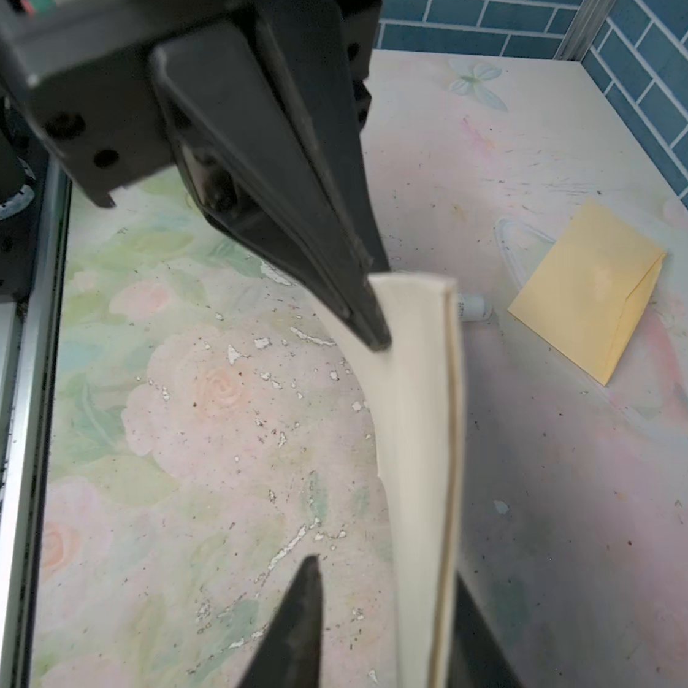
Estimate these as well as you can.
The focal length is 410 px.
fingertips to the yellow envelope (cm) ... 41.7
